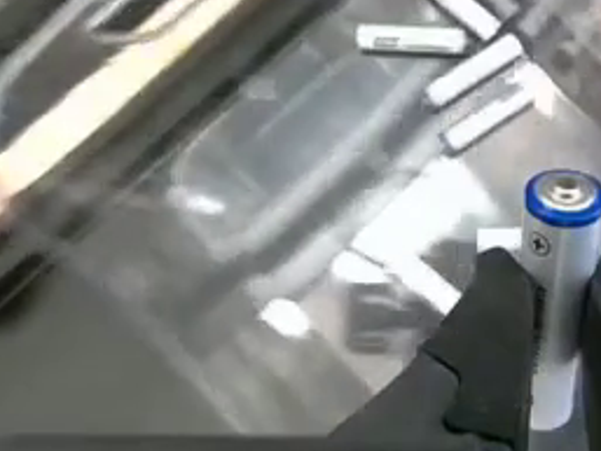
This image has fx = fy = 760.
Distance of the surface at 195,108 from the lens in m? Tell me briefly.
Around 0.321 meters.
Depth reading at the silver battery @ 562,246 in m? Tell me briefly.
0.087 meters, roughly.
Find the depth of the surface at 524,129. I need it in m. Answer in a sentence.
It's about 0.296 meters away.
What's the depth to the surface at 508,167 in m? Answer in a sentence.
I'd say 0.297 meters.
